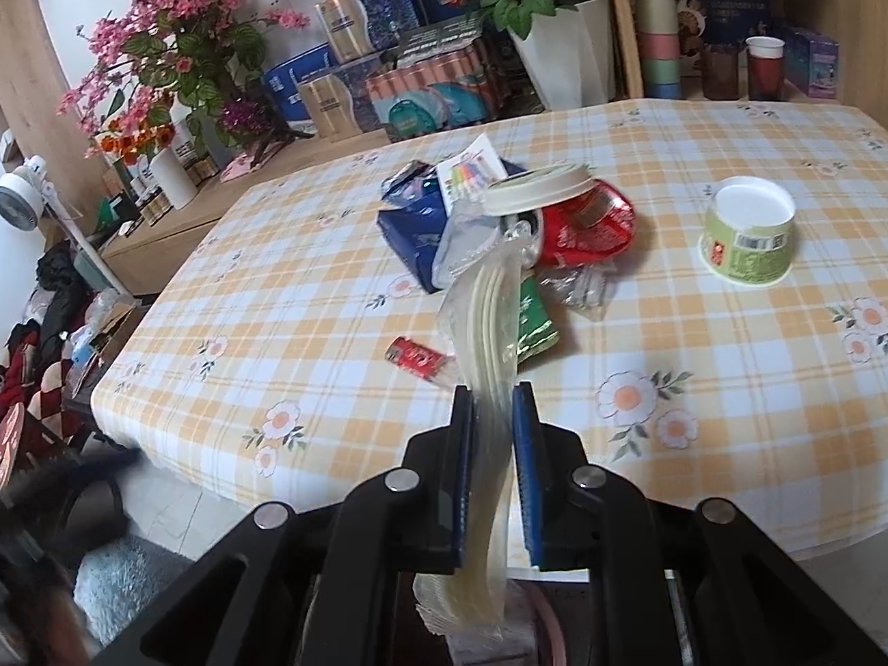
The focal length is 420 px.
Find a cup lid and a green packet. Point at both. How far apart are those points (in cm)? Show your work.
Cup lid: pixel (539, 189), depth ≈ 28.1 cm
Green packet: pixel (535, 323), depth ≈ 28.0 cm
Gap across the image ≈ 9.1 cm
Depth gap = 28.1 − 28.0 = 0.1 cm
Total distance = √(gap across the image² + depth gap²) = √(9.1² + 0.1²) = 9.1 cm
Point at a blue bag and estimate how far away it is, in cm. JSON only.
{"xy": [415, 230], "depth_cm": 38.9}
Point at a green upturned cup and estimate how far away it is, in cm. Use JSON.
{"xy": [750, 234], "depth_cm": 25.9}
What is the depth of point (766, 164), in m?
0.386
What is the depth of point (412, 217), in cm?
42.6
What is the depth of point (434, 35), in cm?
69.9
